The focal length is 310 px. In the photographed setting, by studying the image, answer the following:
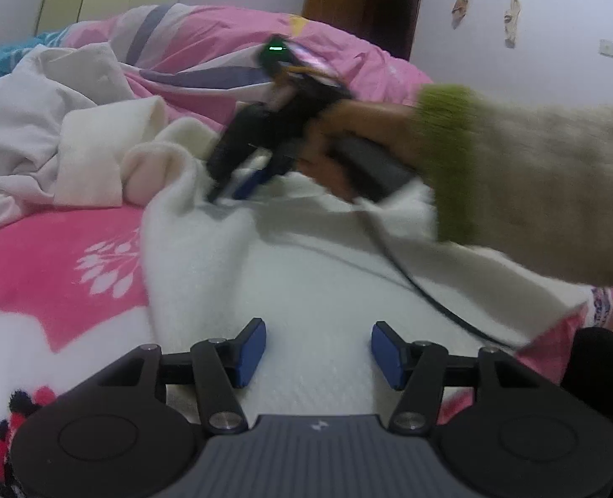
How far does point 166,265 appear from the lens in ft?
0.538

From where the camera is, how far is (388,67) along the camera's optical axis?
0.726m

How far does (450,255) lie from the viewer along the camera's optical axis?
0.832 feet

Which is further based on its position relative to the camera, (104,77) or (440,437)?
(104,77)

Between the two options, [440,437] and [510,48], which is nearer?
[440,437]

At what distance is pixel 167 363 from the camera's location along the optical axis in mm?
87

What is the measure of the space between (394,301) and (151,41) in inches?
20.93

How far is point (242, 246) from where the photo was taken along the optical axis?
0.703 feet

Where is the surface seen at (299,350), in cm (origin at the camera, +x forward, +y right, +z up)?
(14.0, -0.4, -4.7)

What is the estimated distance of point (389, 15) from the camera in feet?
6.237

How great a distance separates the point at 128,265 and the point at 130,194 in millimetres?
136

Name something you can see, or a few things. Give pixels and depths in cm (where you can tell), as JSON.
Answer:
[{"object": "pink bed cover", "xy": [51, 258], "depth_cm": 16.6}, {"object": "brown door", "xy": [357, 7], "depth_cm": 203.0}, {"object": "black cable", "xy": [421, 287]}, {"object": "white knit sweater", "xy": [315, 271], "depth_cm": 20.7}, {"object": "rumpled pink duvet", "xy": [215, 53], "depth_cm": 41.7}]

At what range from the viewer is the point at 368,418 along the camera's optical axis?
0.060 meters

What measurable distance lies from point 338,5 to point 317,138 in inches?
100.05

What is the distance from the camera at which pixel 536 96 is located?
110.1cm

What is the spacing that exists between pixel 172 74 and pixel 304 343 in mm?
436

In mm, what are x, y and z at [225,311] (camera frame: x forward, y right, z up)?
(153, -41, -32)
